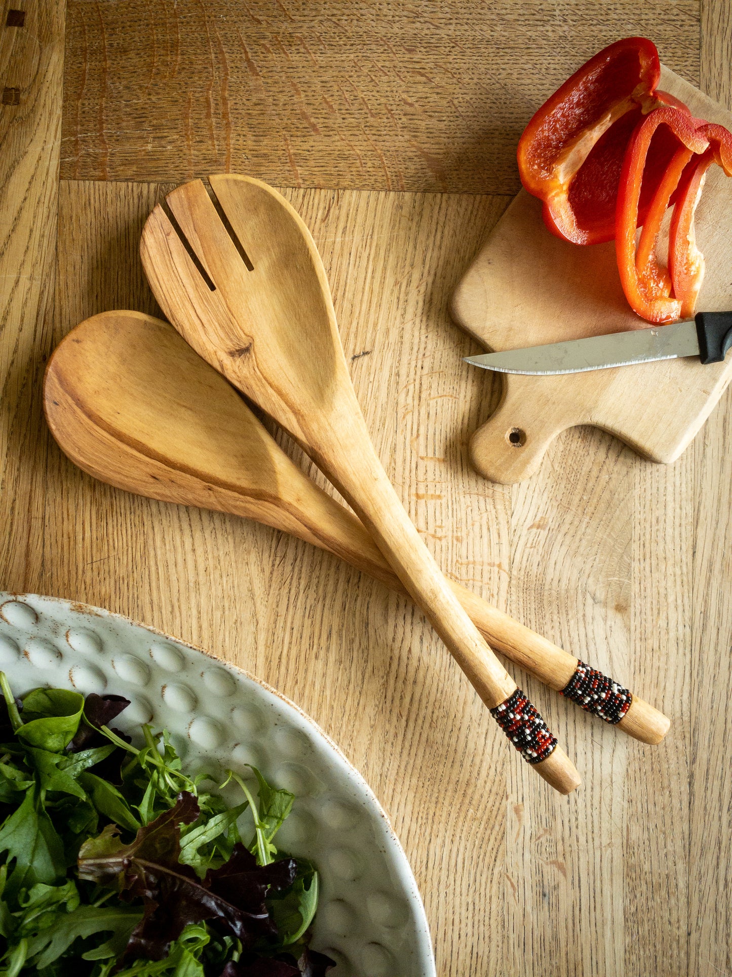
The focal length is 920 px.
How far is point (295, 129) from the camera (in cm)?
41.5
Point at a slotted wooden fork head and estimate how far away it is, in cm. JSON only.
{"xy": [250, 296], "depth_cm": 40.1}
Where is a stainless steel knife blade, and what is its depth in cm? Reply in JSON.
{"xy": [595, 351], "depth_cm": 39.3}
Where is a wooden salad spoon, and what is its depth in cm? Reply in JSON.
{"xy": [234, 463], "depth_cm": 39.9}
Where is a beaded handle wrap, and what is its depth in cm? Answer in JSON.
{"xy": [524, 727], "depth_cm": 37.0}
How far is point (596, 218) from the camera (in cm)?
39.5
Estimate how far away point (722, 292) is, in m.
0.399
